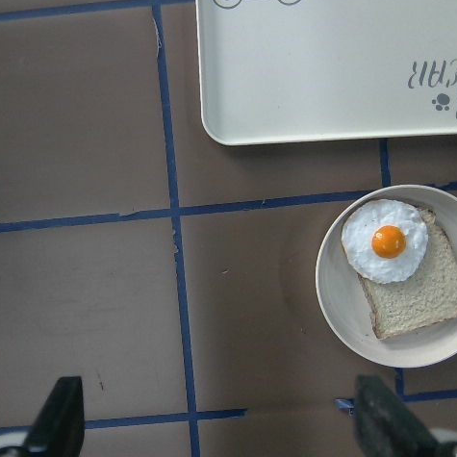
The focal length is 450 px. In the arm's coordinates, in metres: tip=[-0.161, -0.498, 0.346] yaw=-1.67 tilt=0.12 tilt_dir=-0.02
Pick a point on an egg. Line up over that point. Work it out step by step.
Egg: pixel (384, 238)
Going straight down, the gripper lands at: (197, 279)
Error right in the picture ≈ 0.196 m
Error up in the picture ≈ 0.045 m
Picture right, in the arm's axes = (cos(yaw), sin(yaw)) = (cos(-1.67), sin(-1.67)) = (-0.099, -0.995)
Picture up, in the arm's axes = (-sin(yaw), cos(yaw)) = (0.995, -0.099)
Move = error right × picture right + error up × picture up = 0.196 × (-0.099, -0.995) + 0.045 × (0.995, -0.099) = (0.025, -0.199) m
New position = tip + move = (-0.161, -0.498) + (0.025, -0.199) = (-0.136, -0.697) m
Distance to move = √(0.025² + (-0.199)²) = 0.201 m
Already lined up (within 0.02 m)? 0.201 ≥ 0.02, so no
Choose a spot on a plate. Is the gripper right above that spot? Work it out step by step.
Plate: pixel (429, 345)
Going straight down, the gripper lands at: (197, 279)
Error right in the picture ≈ 0.254 m
Error up in the picture ≈ -0.076 m
Picture right, in the arm's axes = (cos(yaw), sin(yaw)) = (cos(-1.67), sin(-1.67)) = (-0.099, -0.995)
Picture up, in the arm's axes = (-sin(yaw), cos(yaw)) = (0.995, -0.099)
Move = error right × picture right + error up × picture up = 0.254 × (-0.099, -0.995) + (-0.076) × (0.995, -0.099) = (-0.101, -0.245) m
New position = tip + move = (-0.161, -0.498) + (-0.101, -0.245) = (-0.262, -0.743) m
Distance to move = √((-0.101)² + (-0.245)²) = 0.265 m
Lined up (within 0.02 m)? 0.265 ≥ 0.02, so no
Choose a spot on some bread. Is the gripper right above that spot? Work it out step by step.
Bread: pixel (433, 295)
Going straight down, the gripper lands at: (197, 279)
Error right in the picture ≈ 0.255 m
Error up in the picture ≈ -0.020 m
Picture right, in the arm's axes = (cos(yaw), sin(yaw)) = (cos(-1.67), sin(-1.67)) = (-0.099, -0.995)
Picture up, in the arm's axes = (-sin(yaw), cos(yaw)) = (0.995, -0.099)
Move = error right × picture right + error up × picture up = 0.255 × (-0.099, -0.995) + (-0.020) × (0.995, -0.099) = (-0.045, -0.252) m
New position = tip + move = (-0.161, -0.498) + (-0.045, -0.252) = (-0.206, -0.750) m
Distance to move = √((-0.045)² + (-0.252)²) = 0.256 m
Lined up (within 0.02 m)? 0.256 ≥ 0.02, so no
